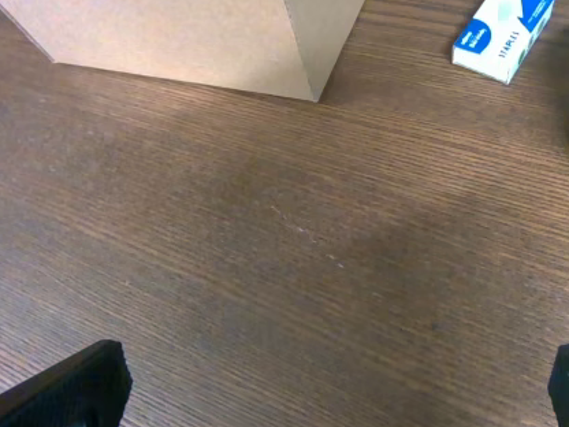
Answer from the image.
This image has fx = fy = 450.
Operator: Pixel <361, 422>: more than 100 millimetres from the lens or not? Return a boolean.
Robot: True
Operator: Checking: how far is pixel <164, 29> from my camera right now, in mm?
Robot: 225
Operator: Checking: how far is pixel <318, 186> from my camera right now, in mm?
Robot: 215
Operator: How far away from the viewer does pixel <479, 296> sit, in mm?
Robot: 171
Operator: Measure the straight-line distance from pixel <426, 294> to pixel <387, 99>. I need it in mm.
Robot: 105
